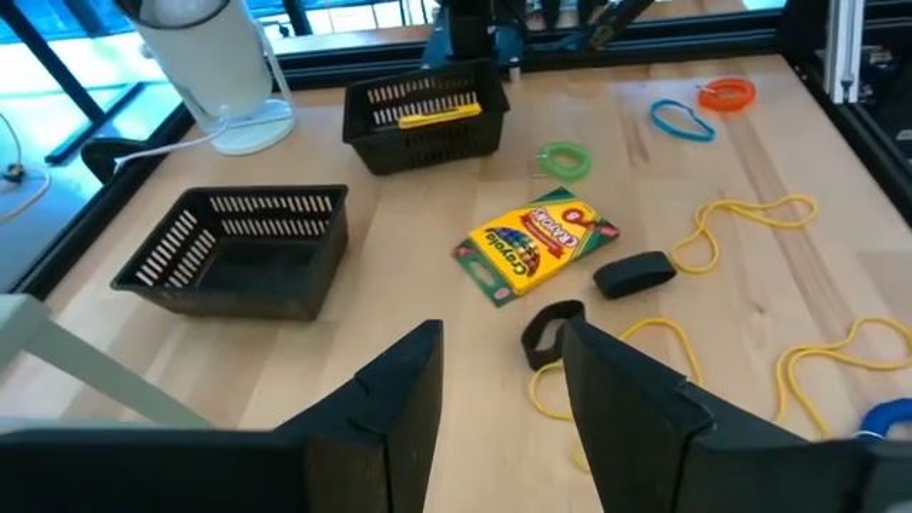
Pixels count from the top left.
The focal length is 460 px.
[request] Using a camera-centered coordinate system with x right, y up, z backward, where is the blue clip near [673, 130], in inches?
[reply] (8.2, 5.0, -17.7)
